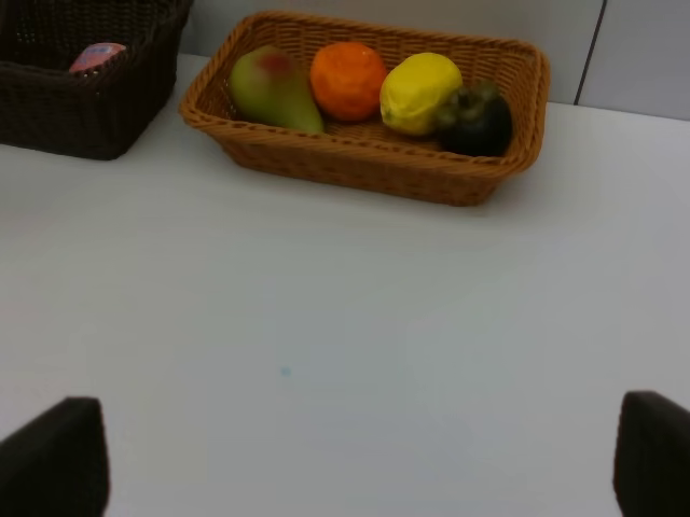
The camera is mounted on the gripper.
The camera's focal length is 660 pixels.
Please estimate the real-world length of the tan basket, taking its longest visible dimension.
Around 11.7 in

